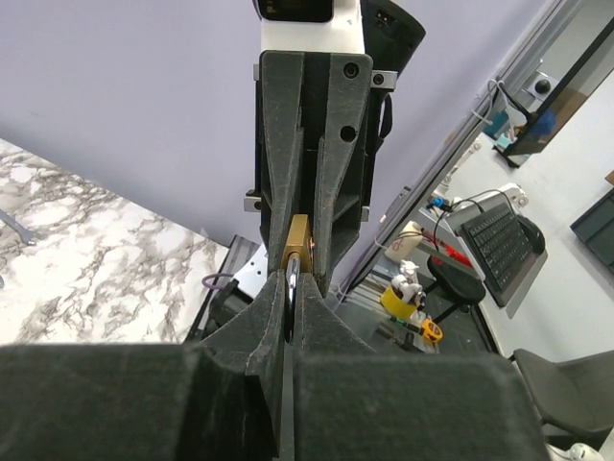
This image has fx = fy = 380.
1. What's the depth of the point at (462, 303) in this frame?
5.9 feet.
2. What's the depth of the point at (491, 325) in this frame?
9.2 feet.
3. What's the depth of the point at (95, 99) in this frame?
2.5 feet.
4. What's the depth of the point at (540, 414) in this frame?
5.5 feet.
